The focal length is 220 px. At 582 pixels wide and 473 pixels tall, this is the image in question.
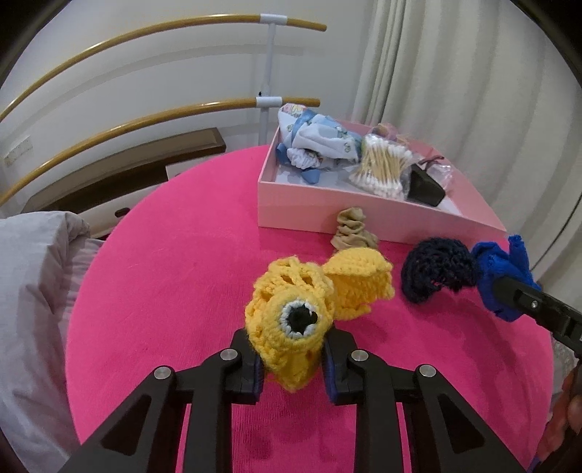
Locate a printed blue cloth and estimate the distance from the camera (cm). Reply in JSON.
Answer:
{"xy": [317, 146], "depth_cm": 19.1}

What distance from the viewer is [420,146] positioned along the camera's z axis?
313 mm

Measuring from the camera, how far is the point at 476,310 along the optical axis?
0.482 feet

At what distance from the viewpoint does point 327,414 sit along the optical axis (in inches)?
3.95

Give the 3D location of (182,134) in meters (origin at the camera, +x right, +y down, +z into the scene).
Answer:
(-0.650, -0.694, 1.120)

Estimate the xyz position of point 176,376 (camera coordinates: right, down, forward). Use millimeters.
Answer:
(-41, 45, 65)

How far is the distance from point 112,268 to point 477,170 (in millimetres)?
1278

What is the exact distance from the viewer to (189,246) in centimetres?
17.3

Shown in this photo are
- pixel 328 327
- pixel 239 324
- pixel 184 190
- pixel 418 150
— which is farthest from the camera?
pixel 418 150

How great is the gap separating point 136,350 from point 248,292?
8.9cm

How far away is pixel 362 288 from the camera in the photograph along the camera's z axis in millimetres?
111

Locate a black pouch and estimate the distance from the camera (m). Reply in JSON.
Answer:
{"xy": [423, 185], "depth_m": 0.230}

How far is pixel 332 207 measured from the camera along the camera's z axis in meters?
0.170

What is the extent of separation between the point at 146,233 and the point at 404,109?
143.0 cm

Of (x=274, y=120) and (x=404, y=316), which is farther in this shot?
(x=274, y=120)

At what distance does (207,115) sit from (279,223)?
4.391 feet

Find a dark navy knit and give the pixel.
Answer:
[435,267]

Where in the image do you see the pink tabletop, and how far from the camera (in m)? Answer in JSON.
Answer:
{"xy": [175, 284], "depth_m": 0.149}

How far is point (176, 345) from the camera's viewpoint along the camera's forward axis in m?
0.120

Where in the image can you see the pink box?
[327, 214]

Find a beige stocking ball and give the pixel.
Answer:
(351, 227)

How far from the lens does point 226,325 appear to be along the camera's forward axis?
133 mm

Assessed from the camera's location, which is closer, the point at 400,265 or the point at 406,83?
the point at 400,265
